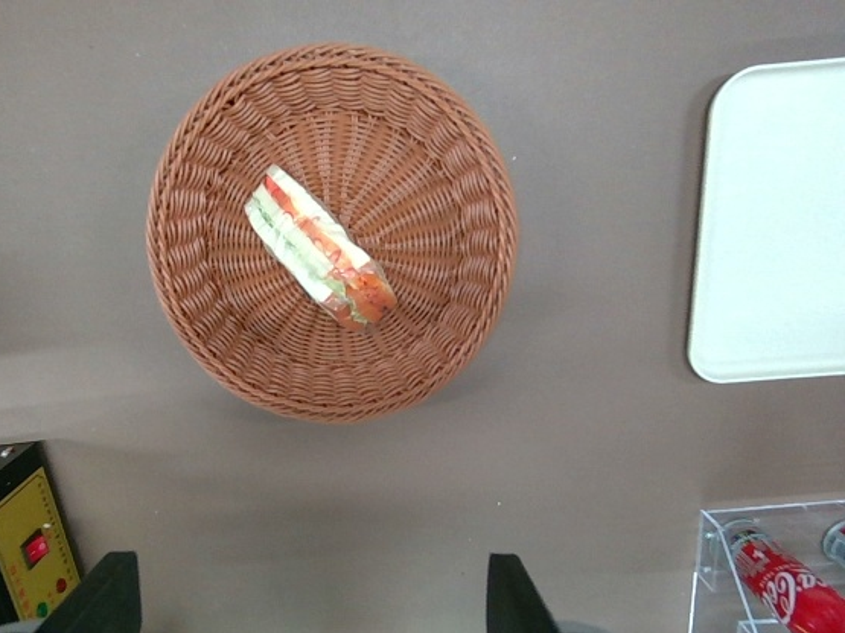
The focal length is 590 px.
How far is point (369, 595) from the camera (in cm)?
62.9
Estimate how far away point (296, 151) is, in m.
0.487
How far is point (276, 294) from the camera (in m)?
0.518
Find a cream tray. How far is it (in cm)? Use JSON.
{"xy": [775, 229], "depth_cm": 50.5}
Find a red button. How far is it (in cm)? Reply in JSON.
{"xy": [37, 551], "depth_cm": 55.1}
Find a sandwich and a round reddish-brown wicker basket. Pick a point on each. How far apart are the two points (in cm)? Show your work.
Sandwich: pixel (320, 248), depth ≈ 41.3 cm
Round reddish-brown wicker basket: pixel (206, 306), depth ≈ 51.0 cm
Offset in the image plane ≈ 10.9 cm
Depth offset = 51.0 - 41.3 = 9.7 cm
Straight-line distance = √(offset in the image plane² + depth offset²) = √(10.9² + 9.7²) = 14.6 cm
